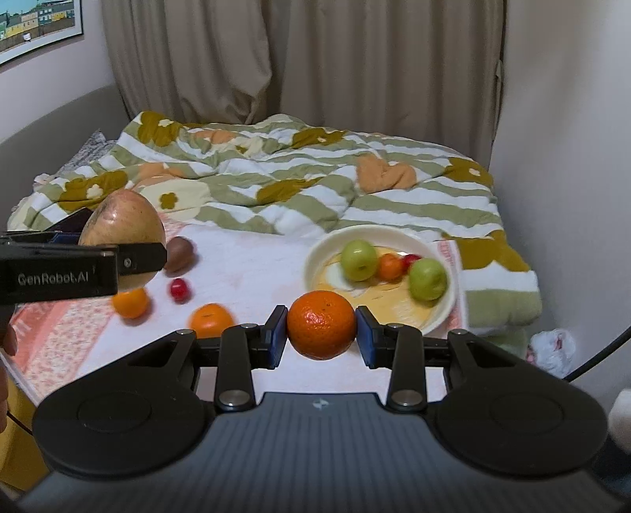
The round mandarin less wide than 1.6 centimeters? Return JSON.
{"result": false}

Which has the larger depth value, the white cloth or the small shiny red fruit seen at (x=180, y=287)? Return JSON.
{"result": "white cloth"}

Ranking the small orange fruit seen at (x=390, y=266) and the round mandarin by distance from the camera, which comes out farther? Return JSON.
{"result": "small orange fruit"}

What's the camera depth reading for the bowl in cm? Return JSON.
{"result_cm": 43.8}

